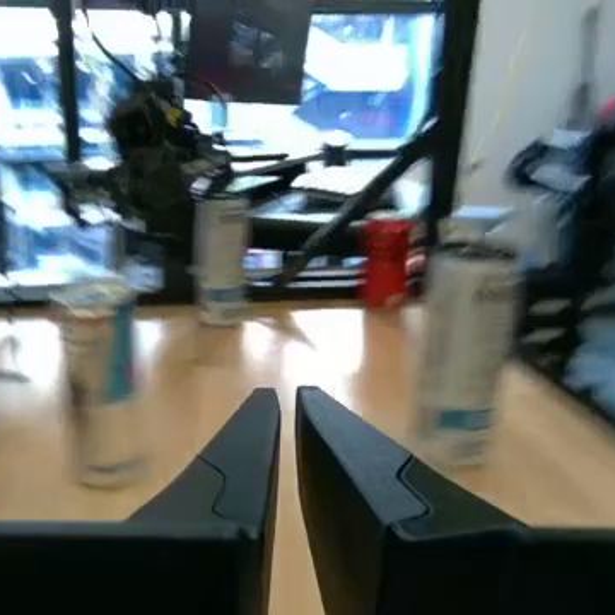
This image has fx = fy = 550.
1. If you rotated the image a full 360 degrees, which side of the white can located at 222,210 would the red can located at 386,222 be on, left or right? Return JSON.
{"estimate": "right"}
2. If the picture were mirrored horizontally, on which side of the red can located at 386,222 would the white can located at 222,210 show up, left or right? Return JSON.
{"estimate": "right"}
